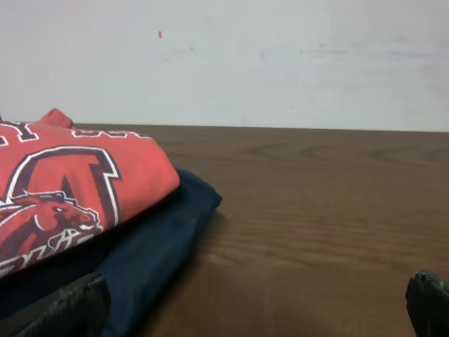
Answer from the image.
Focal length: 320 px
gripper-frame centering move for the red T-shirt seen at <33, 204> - 0.136 metres left, 0.026 metres down
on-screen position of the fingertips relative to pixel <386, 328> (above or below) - above
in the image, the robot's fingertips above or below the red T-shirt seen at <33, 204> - below
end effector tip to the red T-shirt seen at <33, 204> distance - 0.166 metres
